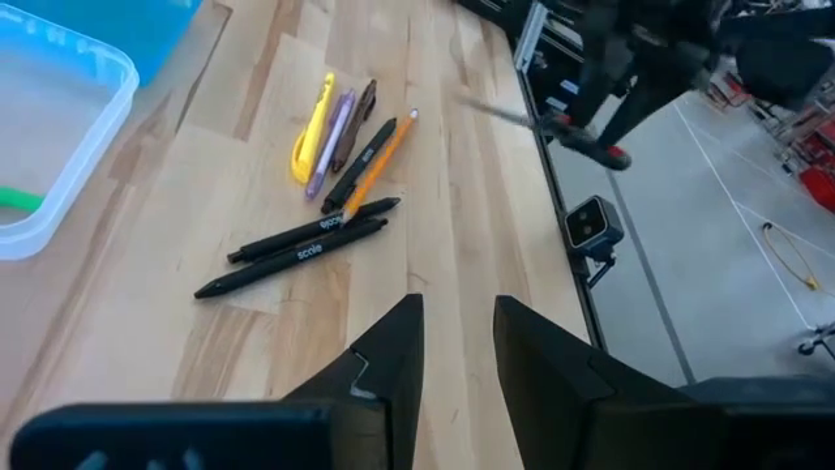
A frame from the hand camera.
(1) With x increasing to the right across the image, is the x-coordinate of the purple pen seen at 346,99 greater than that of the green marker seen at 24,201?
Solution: Yes.
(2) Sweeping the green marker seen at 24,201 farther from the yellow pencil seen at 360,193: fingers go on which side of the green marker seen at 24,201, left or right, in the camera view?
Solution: Right.
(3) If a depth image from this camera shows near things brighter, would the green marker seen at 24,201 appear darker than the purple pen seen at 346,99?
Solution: No.
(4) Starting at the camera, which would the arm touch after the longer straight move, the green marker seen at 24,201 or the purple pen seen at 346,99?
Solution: The purple pen.
